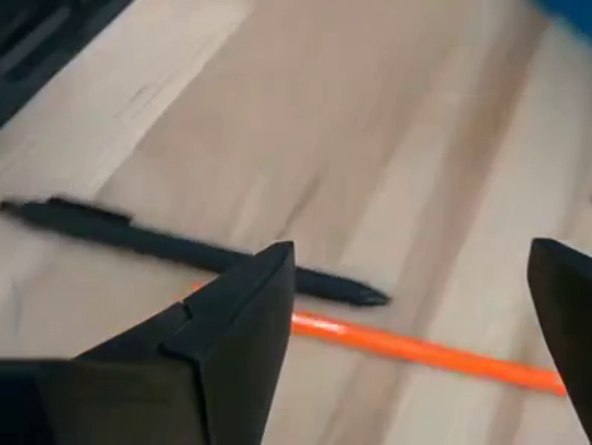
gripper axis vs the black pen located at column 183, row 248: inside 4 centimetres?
no

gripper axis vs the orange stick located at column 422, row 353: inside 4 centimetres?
no

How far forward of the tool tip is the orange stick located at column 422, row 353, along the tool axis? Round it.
0.06 metres more.

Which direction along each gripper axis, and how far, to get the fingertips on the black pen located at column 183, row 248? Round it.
In the end effector's own frame, reaching the black pen located at column 183, row 248 takes a move of 0.08 metres to the left, 0.03 metres down and 0.06 metres forward.

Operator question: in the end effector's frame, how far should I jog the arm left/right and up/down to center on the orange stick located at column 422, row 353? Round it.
Move the gripper 0.01 metres to the right and 0.08 metres down.

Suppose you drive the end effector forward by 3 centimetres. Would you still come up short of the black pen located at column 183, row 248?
yes

